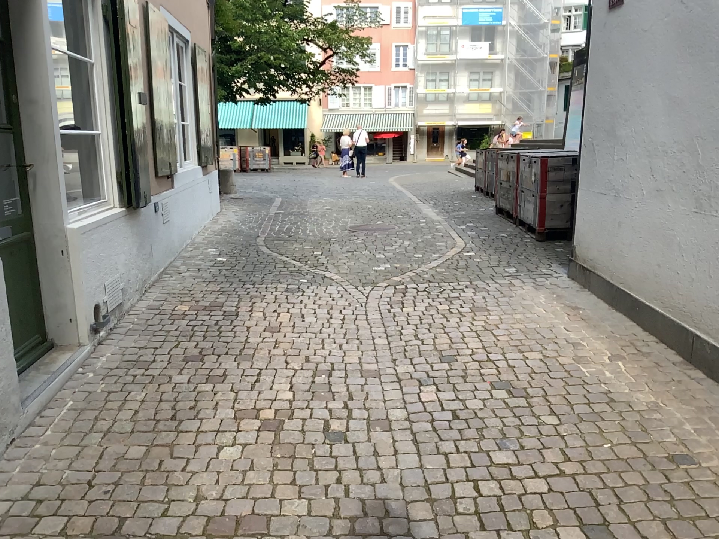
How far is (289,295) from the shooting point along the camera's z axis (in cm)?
480

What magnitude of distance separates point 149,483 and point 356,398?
3.69 ft

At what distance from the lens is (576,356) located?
11.5ft

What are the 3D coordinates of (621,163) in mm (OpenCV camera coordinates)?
(1870, -749, 4176)

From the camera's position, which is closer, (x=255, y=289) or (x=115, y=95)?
(x=115, y=95)

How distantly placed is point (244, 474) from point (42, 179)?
208 centimetres

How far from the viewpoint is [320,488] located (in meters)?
2.33

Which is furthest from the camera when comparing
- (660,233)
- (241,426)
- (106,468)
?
(660,233)

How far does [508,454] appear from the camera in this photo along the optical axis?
2533mm

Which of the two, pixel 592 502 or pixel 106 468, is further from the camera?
pixel 106 468

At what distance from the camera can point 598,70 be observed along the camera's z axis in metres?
4.57

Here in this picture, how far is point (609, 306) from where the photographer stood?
4.32 meters

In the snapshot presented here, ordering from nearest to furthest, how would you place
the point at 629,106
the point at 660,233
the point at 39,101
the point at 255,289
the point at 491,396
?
the point at 491,396 < the point at 39,101 < the point at 660,233 < the point at 629,106 < the point at 255,289

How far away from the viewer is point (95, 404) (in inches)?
116

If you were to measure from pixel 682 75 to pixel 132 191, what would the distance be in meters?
3.75

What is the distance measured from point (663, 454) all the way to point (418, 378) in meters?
1.25

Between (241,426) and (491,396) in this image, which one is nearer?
(241,426)

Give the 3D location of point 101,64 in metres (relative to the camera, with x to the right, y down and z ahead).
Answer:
(-1.72, -1.40, 4.07)

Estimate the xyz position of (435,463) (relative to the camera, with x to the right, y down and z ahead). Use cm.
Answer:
(34, 81, 250)

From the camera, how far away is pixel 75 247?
342 centimetres

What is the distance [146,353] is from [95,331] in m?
0.45

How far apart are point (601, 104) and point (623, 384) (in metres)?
2.35

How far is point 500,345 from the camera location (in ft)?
12.2
